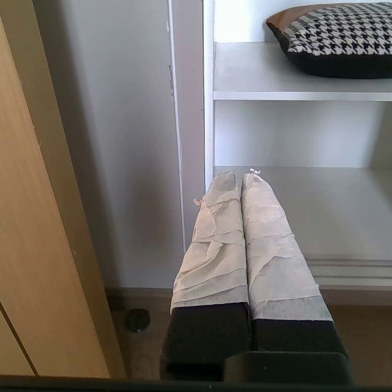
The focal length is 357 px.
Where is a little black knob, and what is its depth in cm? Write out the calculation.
Pixel: (138, 320)
Edges: (124, 320), (150, 320)
Span in the image = 150 - 124 = 26 px
Real span ≈ 6.7 cm
Depth = focal length · real span / span in the image = 357 · 6.7 / 26 = 92.0 cm
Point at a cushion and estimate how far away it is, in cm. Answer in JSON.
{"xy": [389, 38], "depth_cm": 69.2}
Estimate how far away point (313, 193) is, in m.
1.207
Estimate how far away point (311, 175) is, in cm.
129.4
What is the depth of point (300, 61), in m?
0.708
